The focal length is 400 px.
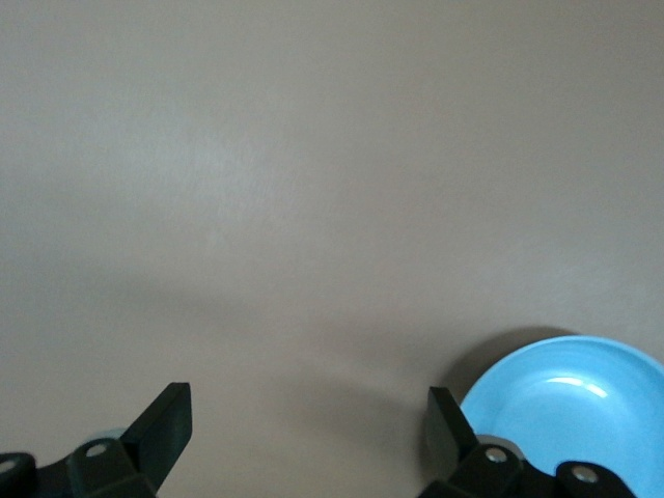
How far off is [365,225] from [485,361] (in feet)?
0.485

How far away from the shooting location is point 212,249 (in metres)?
0.327

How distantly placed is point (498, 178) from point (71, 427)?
0.405 meters

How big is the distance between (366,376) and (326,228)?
0.124 meters

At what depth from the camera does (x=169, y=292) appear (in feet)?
1.073

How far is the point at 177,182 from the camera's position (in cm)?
32.7

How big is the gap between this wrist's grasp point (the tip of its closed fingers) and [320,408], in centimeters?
17.6

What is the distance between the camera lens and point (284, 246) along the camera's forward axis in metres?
0.327

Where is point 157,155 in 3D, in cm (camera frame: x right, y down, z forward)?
(-14.5, -8.0, 32.7)

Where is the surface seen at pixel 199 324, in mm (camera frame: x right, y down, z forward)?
(-110, 58, 327)

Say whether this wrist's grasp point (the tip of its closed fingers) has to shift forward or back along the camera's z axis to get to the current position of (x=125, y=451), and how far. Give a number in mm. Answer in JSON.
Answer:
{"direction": "back", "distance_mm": 60}

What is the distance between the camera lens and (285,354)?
328 millimetres

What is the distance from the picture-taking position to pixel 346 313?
1.074 feet

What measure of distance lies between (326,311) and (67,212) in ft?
0.744

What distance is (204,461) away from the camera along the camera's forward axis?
32.7cm

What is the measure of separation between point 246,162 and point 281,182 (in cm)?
3.3

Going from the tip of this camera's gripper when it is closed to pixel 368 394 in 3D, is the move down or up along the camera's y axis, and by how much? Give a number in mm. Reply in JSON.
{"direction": "down", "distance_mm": 53}

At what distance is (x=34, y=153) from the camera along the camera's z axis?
0.326 metres

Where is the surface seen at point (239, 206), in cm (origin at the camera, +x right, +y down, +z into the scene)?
(-7.8, -3.8, 32.7)

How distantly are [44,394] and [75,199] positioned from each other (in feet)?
0.531

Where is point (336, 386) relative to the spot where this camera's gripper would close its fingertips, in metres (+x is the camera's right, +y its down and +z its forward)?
(0.011, 0.046, 0.163)

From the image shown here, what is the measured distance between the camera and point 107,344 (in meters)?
0.327
